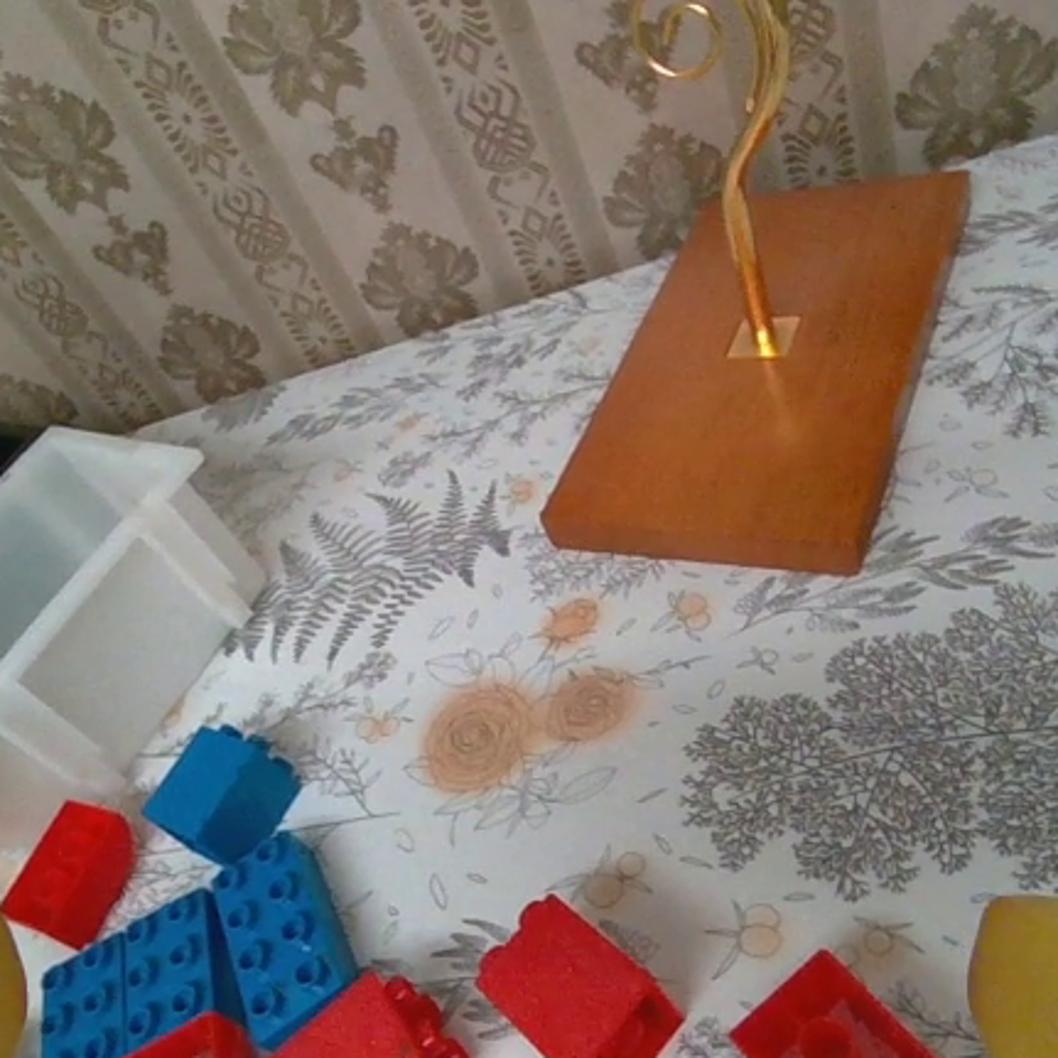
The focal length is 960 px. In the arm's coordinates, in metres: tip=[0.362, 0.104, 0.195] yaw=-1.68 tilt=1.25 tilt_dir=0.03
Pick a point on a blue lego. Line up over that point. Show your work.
Blue lego: at (224, 796)
Where the gripper would land: below the image
Error right in the image ≈ -0.158 m
Error up in the image ≈ 0.143 m
Image right, in the arm's axes = (cos(yaw), sin(yaw)) = (cos(-1.68), sin(-1.68)) = (-0.109, -0.994)
Image up, in the arm's axes = (-sin(yaw), cos(yaw)) = (0.994, -0.109)
Move = error right × image right + error up × image up = -0.158 × (-0.109, -0.994) + 0.143 × (0.994, -0.109) = (0.159, 0.141) m
Goal = tip + move = (0.362, 0.104) + (0.159, 0.141) = (0.521, 0.245) m
Length of the move = √(0.159² + 0.141²) = 0.213 m
Lined up to begin with (within 0.02 m)? 0.213 ≥ 0.02, so no
